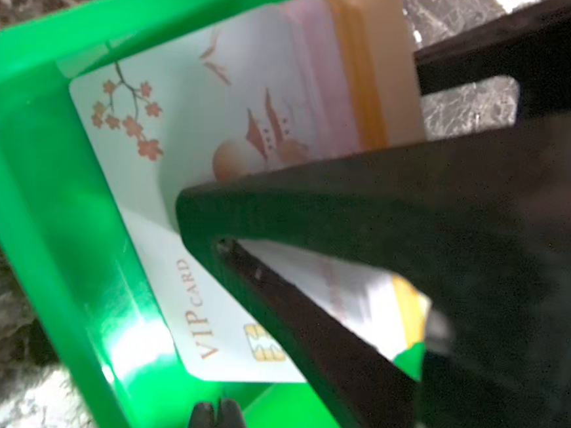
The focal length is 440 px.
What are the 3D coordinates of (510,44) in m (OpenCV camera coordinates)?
(0.047, -0.035, 0.101)

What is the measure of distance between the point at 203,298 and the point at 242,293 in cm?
1.9

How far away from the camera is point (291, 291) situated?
98mm

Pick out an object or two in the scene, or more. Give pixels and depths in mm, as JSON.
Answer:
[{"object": "credit cards", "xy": [194, 119], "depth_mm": 94}]

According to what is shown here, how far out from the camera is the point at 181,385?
131mm

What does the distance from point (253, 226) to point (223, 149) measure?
0.02m

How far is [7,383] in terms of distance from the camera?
0.330 feet

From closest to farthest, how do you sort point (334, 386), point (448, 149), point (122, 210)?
point (448, 149), point (334, 386), point (122, 210)

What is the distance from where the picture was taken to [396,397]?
0.09 m

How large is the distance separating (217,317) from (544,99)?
0.09 metres

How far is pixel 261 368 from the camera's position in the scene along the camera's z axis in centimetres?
11.8

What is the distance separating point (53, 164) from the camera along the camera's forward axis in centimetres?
9.8

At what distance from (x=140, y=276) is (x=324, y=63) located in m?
0.07

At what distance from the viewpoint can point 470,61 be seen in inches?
4.17

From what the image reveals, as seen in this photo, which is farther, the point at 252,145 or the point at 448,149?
the point at 252,145

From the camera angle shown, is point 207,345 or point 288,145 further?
point 207,345

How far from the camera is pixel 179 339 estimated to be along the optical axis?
0.12 meters

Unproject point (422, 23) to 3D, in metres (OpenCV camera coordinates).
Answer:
(0.055, -0.074, 0.188)
